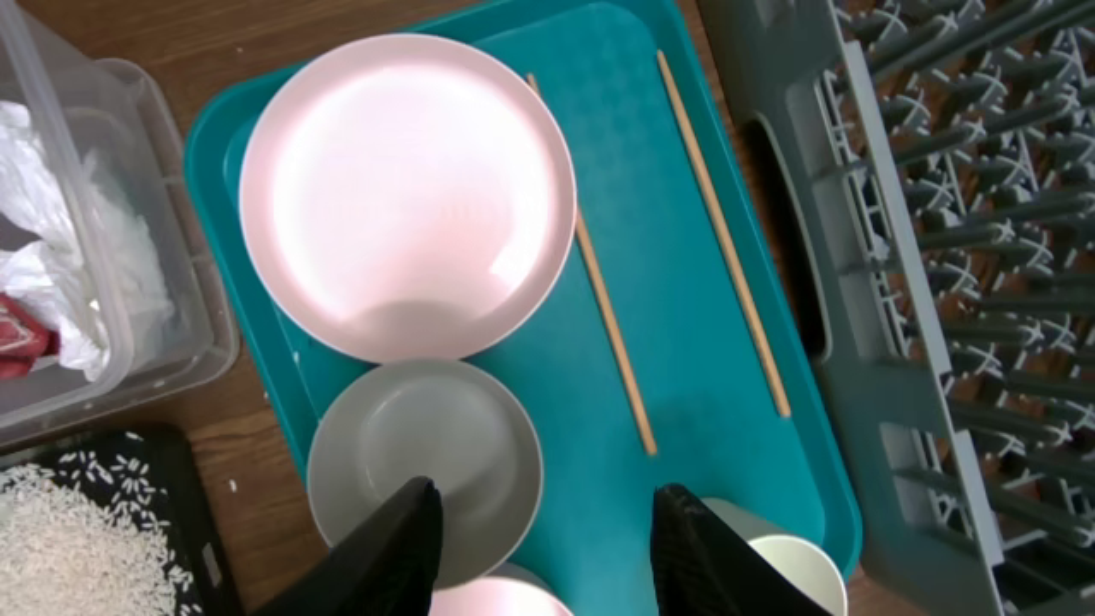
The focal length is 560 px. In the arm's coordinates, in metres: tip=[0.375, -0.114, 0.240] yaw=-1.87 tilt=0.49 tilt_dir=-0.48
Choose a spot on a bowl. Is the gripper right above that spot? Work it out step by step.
Bowl: pixel (428, 420)
Going straight down, the gripper lands at: (507, 373)
Error right in the image ~ -0.047 m
Error up in the image ~ -0.028 m
Image right, in the arm's axes = (cos(yaw), sin(yaw)) = (cos(-1.87), sin(-1.87)) = (-0.295, -0.956)
Image up, in the arm's axes = (-sin(yaw), cos(yaw)) = (0.956, -0.295)
Move = error right * image right + error up * image up = -0.047 * (-0.295, -0.956) + (-0.028) * (0.956, -0.295) = (-0.013, 0.053) m
Goal = tip + move = (0.375, -0.114) + (-0.013, 0.053) = (0.362, -0.061) m
Length of the move = sqrt((-0.013)**2 + 0.053**2) = 0.055 m
Lined up (within 0.02 m)? 0.055 >= 0.02, so no
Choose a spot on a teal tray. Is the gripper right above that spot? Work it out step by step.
Teal tray: pixel (755, 459)
Going straight down, the gripper lands at: (507, 373)
Error right in the image ~ 0.157 m
Error up in the image ~ -0.055 m
Image right, in the arm's axes = (cos(yaw), sin(yaw)) = (cos(-1.87), sin(-1.87)) = (-0.295, -0.956)
Image up, in the arm's axes = (-sin(yaw), cos(yaw)) = (0.956, -0.295)
Move = error right * image right + error up * image up = 0.157 * (-0.295, -0.956) + (-0.055) * (0.956, -0.295) = (-0.099, -0.134) m
Goal = tip + move = (0.375, -0.114) + (-0.099, -0.134) = (0.276, -0.248) m
Length of the move = sqrt((-0.099)**2 + (-0.134)**2) = 0.167 m
Lined up (within 0.02 m)? 0.167 >= 0.02, so no
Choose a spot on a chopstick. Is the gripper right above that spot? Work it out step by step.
Chopstick: pixel (755, 322)
Going straight down, the gripper lands at: (507, 373)
Error right in the image ~ 0.153 m
Error up in the image ~ 0.032 m
Image right, in the arm's axes = (cos(yaw), sin(yaw)) = (cos(-1.87), sin(-1.87)) = (-0.295, -0.956)
Image up, in the arm's axes = (-sin(yaw), cos(yaw)) = (0.956, -0.295)
Move = error right * image right + error up * image up = 0.153 * (-0.295, -0.956) + 0.032 * (0.956, -0.295) = (-0.015, -0.156) m
Goal = tip + move = (0.375, -0.114) + (-0.015, -0.156) = (0.360, -0.270) m
Length of the move = sqrt((-0.015)**2 + (-0.156)**2) = 0.157 m
Lined up (within 0.02 m)? 0.157 >= 0.02, so no
